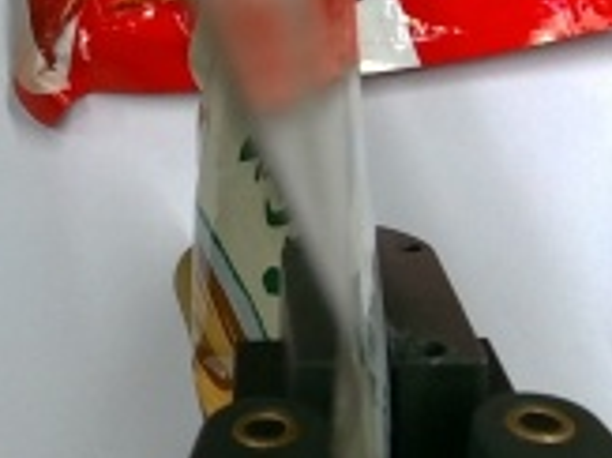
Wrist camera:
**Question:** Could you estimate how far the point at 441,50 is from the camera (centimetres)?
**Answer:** 24.2 cm

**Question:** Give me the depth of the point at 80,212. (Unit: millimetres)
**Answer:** 216 mm

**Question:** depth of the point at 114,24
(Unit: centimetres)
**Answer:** 22.3 cm

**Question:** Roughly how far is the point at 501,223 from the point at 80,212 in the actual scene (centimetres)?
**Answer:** 11.3 cm

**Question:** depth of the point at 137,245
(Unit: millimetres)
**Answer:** 212 mm

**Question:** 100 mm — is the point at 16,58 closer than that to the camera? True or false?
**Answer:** False

